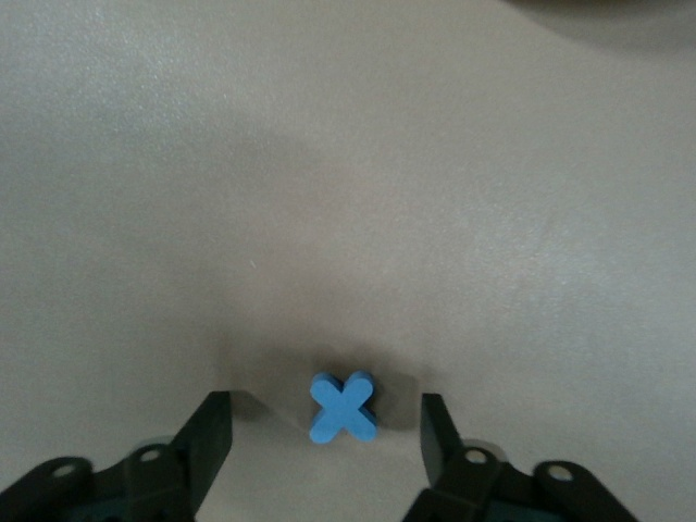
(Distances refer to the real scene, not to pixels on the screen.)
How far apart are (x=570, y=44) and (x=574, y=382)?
121mm

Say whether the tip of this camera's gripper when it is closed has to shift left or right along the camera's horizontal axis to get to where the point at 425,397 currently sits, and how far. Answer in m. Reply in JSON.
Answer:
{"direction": "right", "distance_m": 0.037}

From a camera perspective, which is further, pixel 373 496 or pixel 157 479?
pixel 373 496

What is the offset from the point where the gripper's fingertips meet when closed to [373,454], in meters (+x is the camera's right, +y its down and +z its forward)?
(0.019, 0.009, -0.005)

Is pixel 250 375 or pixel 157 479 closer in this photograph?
pixel 157 479

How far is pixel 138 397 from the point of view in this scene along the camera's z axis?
0.152m

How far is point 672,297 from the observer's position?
15.5 cm

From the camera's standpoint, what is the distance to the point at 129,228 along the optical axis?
144 millimetres

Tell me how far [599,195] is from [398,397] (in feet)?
0.337

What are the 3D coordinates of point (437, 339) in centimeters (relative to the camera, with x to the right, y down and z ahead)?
(3.1, 2.7, 15.4)

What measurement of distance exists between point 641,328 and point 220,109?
0.171m

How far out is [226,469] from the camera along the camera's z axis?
0.158m

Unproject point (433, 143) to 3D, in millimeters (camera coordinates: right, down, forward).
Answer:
(28, -42, 144)

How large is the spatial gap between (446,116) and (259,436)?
0.133 meters

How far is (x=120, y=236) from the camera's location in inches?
5.69

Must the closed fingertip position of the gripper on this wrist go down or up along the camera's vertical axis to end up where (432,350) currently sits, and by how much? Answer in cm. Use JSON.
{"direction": "up", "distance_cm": 3.1}

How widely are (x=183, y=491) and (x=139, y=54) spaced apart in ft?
0.429

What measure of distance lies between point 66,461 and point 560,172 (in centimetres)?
17.1

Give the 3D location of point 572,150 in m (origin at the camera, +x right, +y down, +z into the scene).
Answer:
(0.077, -0.040, 0.147)

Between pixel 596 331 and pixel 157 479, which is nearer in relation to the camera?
pixel 157 479

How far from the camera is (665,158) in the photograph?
148 millimetres

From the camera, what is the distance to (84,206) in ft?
0.468

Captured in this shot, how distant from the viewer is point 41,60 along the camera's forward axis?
0.136 meters

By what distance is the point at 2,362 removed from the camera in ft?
0.488

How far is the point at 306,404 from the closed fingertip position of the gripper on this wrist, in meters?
0.016
